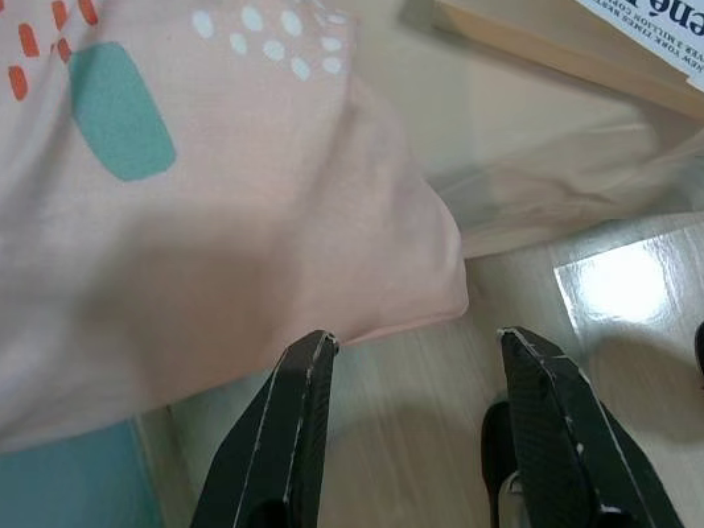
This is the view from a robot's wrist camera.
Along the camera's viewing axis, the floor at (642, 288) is 62.5 cm out.
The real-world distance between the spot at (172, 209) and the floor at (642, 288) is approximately 61.3 cm.
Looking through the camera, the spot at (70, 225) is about 15.9 cm away.
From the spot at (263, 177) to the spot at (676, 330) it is 61.7 cm.
